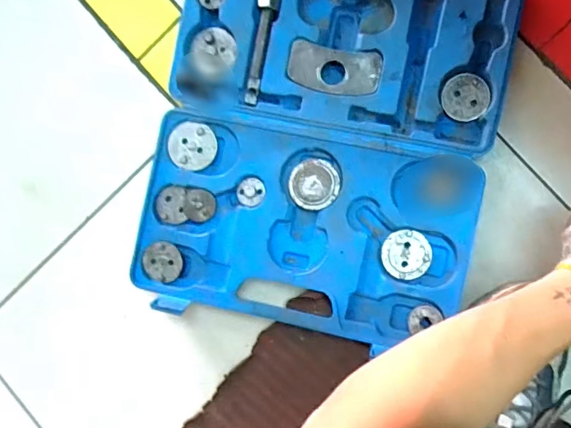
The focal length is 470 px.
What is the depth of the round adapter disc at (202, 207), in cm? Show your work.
Endpoints: (200, 188), (200, 223)
True size ≈ 3.8 cm
Size in pixels = 223 - 188 = 35 px
Distance = focal length × true size / size in pixels = 470 × 3.8 / 35 = 51.0 cm
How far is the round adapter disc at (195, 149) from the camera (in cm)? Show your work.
Endpoints: (166, 145), (218, 145)
True size ≈ 5.6 cm
Size in pixels = 218 - 166 = 52 px
Distance = focal length × true size / size in pixels = 470 × 5.6 / 52 = 50.6 cm
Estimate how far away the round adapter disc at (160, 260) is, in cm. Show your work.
Endpoints: (141, 262), (184, 262)
True size ≈ 4.6 cm
Size in pixels = 184 - 141 = 43 px
Distance = focal length × true size / size in pixels = 470 × 4.6 / 43 = 50.3 cm
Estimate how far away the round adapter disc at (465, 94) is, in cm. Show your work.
Endpoints: (439, 97), (491, 97)
True size ≈ 5.3 cm
Size in pixels = 491 - 439 = 52 px
Distance = focal length × true size / size in pixels = 470 × 5.3 / 52 = 47.9 cm
